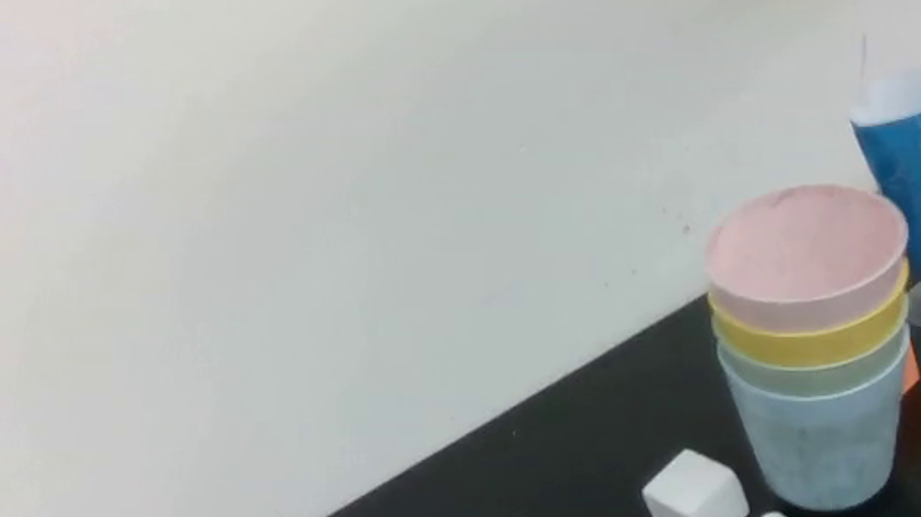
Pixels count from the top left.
<question>If the pale pink cup at <806, 257> were knocked straight sideways toward the farther of the photo's left and right edges, which edge would it head for, left or right? Format: JSON</question>
<answer>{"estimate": "left"}</answer>
<question>To make the white cube at <693, 498> bump the yellow cup at <848, 341> by a sideways shove, should the shove go rightward or leftward, as the camera sees it? Format: JSON</question>
<answer>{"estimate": "rightward"}</answer>
<question>Does the light blue cup at <825, 448> appear somewhere other than right of the photo's centre? Format: JSON</question>
<answer>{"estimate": "no"}</answer>
<question>To keep a tool well away from the yellow cup at <848, 341>, on which side of the white cube at <693, 498> should it wait, right or left in the image? Format: JSON</question>
<answer>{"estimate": "left"}</answer>
<question>Taking the top-left corner as the origin, which would have the maximum y pixel coordinate, the yellow cup at <848, 341> or the white cube at <693, 498>? Format: JSON</question>
<answer>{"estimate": "the white cube"}</answer>
